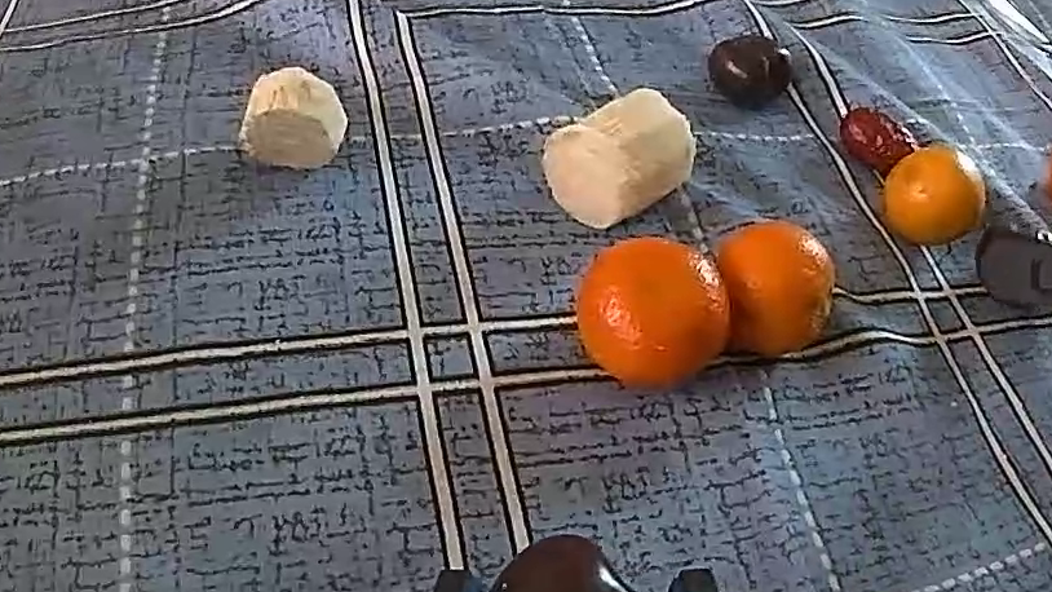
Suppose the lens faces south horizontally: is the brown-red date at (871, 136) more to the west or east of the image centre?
west
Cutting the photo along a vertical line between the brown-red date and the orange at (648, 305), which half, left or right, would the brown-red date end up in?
right
